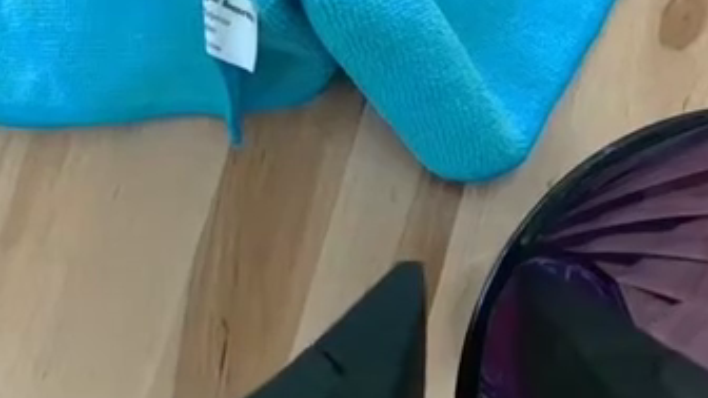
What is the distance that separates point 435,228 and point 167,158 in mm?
103

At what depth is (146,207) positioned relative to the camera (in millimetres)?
260

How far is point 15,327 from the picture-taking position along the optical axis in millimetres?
258

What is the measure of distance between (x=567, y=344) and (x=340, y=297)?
18.0cm

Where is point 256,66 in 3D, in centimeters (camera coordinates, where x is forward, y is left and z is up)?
(23.5, 3.3, 4.5)

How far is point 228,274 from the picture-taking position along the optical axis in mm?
255

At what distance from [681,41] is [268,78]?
15.9 centimetres

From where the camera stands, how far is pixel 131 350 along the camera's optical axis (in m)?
0.255

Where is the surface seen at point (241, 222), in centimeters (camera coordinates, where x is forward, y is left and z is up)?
(25.7, 4.1, -0.8)

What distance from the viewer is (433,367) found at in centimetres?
24.8

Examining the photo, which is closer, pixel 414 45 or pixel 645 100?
pixel 414 45

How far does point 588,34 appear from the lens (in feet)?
0.830

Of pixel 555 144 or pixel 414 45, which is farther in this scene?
pixel 555 144

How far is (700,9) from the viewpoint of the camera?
25.5 cm

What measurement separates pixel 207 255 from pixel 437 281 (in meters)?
0.085

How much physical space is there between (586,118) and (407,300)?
190 millimetres

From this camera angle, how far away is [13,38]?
0.251 m

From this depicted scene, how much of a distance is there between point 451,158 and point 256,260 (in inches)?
3.18

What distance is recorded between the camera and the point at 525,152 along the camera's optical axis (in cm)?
23.8

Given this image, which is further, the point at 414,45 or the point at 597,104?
the point at 597,104

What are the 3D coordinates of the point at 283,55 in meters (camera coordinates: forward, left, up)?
(0.231, 0.023, 0.048)
